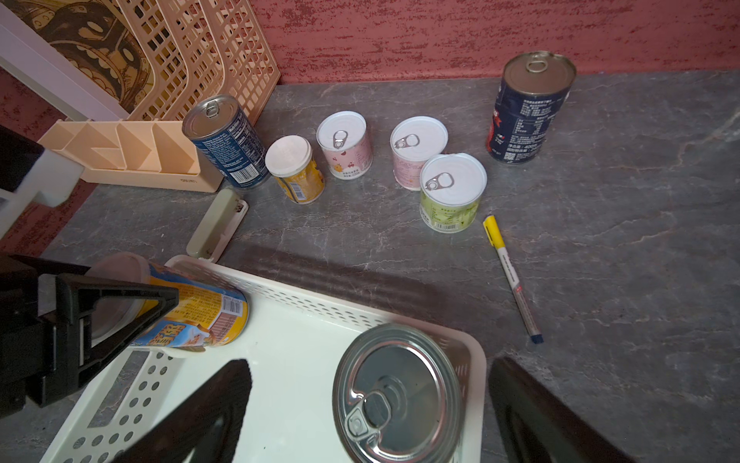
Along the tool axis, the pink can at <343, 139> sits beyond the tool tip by 326 millimeters.
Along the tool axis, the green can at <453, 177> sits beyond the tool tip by 238 millimeters.
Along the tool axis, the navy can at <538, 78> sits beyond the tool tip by 274 millimeters.
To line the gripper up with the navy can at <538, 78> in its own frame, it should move 194 millimeters right and 97 millimeters up.
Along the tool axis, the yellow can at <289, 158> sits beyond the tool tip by 292 millimeters.
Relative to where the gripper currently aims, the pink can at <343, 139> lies 35 millimeters left and 26 millimeters up.
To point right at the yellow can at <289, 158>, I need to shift 107 millimeters left and 8 millimeters up.
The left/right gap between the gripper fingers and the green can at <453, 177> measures 102 millimeters right.
